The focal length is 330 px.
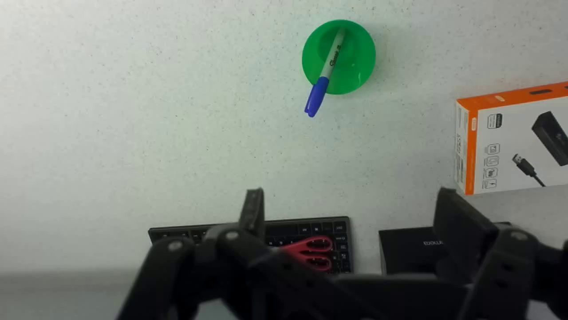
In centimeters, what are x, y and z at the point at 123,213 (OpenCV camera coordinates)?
(-29.5, 9.4, 59.4)

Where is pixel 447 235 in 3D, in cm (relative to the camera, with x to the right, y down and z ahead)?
(7.4, 3.4, 14.8)

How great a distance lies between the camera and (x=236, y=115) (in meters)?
0.476

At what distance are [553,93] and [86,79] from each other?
616mm

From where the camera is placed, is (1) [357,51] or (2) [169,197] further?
(2) [169,197]

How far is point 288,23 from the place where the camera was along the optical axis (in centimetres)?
40.7

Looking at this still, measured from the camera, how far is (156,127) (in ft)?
1.642

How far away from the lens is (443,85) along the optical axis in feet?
1.385

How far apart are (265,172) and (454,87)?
292 millimetres

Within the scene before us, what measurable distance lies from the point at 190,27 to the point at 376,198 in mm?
367

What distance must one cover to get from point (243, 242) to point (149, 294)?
3.4 centimetres

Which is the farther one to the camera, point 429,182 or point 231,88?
point 429,182

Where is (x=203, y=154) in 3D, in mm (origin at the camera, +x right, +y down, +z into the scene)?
(-130, -11, 515)

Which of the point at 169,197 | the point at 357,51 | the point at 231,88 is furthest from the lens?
the point at 169,197

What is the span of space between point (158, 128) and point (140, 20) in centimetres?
15.4

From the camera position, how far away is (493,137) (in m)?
0.403

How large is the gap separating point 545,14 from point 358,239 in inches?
15.53

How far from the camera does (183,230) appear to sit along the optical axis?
23.22 inches

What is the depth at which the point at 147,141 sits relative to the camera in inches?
20.27

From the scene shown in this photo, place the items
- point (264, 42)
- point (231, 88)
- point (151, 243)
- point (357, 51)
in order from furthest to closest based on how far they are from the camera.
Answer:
point (151, 243) → point (231, 88) → point (264, 42) → point (357, 51)

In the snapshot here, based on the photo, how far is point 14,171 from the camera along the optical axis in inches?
22.60

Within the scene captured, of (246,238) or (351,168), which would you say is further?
(351,168)

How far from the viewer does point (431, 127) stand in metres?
0.452
